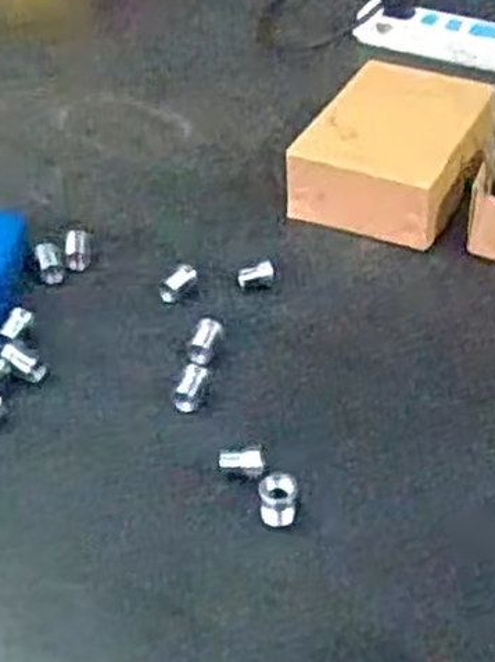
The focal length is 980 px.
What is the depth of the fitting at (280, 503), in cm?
52.2
